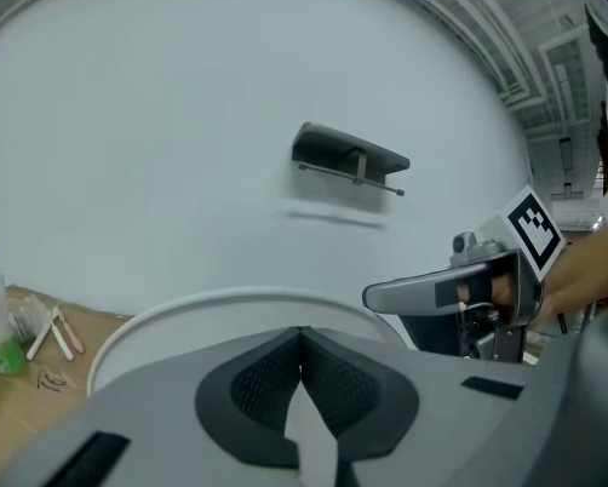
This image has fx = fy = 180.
<question>Determine whether pixel (204, 211) is positioned farther from the camera than the dark shelf at (346, 156).
A. No
B. Yes</question>
<answer>A</answer>
<question>Is pixel (382, 193) or pixel (150, 287) the nearer one?
A. pixel (150, 287)
B. pixel (382, 193)</question>
<answer>A</answer>
<question>At what distance from the camera does pixel (385, 188) appear?
A. 700 millimeters
B. 406 millimeters</question>
<answer>B</answer>
<question>Say the depth of pixel (177, 190).
A. 712 millimeters
B. 329 millimeters</question>
<answer>B</answer>
<question>Depth of pixel (193, 291) from the viewer?
A. 672 millimeters
B. 1288 millimeters
C. 183 millimeters
D. 350 millimeters</question>
<answer>D</answer>
<question>Depth estimate for pixel (210, 274), please.
A. 657 millimeters
B. 361 millimeters</question>
<answer>B</answer>
<question>How far apart are the dark shelf at (346, 156) and pixel (204, 211) in real space, point to point?
A. 109 millimeters
B. 194 millimeters
C. 345 millimeters
D. 62 millimeters</question>
<answer>C</answer>
